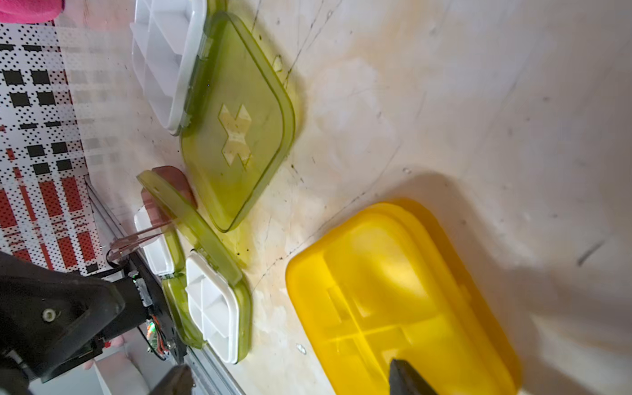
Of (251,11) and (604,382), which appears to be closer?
(604,382)

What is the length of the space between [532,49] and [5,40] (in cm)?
64.6

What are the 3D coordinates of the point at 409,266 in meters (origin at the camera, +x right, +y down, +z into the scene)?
(0.027, 0.019, 0.091)

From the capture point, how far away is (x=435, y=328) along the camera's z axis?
91 mm

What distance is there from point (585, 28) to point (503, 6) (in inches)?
0.69

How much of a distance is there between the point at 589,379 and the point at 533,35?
0.274ft

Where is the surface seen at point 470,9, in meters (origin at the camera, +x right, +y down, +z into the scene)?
(0.039, -0.045, 0.085)

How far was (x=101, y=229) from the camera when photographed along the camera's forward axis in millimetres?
535

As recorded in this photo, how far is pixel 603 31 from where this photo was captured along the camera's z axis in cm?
7.1

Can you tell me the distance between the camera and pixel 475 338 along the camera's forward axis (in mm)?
90

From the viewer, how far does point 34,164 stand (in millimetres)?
488

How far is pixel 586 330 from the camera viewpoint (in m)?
0.083

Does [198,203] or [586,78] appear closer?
[586,78]

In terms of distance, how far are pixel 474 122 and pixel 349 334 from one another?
0.077m

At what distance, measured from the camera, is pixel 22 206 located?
0.491m

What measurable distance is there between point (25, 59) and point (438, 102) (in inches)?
24.65

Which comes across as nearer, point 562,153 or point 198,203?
point 562,153

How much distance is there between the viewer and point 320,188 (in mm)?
134

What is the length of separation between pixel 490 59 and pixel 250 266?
0.156 m

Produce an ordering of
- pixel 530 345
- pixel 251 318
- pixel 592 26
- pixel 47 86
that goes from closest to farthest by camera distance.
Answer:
pixel 592 26, pixel 530 345, pixel 251 318, pixel 47 86

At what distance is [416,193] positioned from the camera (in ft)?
0.345

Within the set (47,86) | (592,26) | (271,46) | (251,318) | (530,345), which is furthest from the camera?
(47,86)

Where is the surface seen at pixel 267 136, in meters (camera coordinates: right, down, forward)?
(-0.024, -0.027, 0.149)
